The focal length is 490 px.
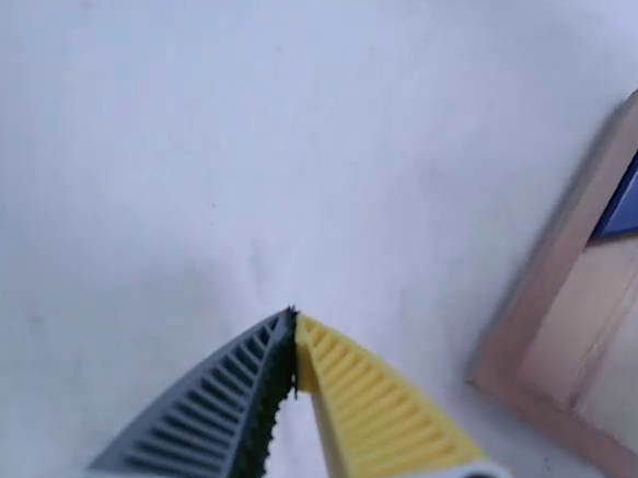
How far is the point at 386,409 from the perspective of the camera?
9.5 cm

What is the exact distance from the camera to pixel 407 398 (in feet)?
0.320

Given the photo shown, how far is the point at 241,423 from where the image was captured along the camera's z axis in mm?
90

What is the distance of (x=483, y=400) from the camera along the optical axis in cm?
16.4

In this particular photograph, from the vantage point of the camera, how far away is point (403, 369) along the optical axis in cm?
16.5

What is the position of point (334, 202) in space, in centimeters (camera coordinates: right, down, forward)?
(0.5, -1.3, 17.3)

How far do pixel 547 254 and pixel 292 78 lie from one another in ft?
0.361

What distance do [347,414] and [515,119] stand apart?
13.3 cm

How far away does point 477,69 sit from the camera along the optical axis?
0.182m

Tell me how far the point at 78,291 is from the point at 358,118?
112mm

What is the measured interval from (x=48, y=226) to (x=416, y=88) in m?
0.137

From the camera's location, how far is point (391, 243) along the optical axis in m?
0.171

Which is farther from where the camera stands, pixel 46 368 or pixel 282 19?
pixel 282 19

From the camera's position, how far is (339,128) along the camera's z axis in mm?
177

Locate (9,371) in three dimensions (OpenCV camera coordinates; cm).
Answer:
(-9.9, 4.2, 16.0)

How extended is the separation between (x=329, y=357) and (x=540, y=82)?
13.6 cm

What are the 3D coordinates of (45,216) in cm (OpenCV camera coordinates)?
(-9.2, -0.8, 16.8)

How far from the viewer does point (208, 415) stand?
3.58 inches

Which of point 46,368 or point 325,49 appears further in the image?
point 325,49

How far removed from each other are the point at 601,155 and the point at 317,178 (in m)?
0.103
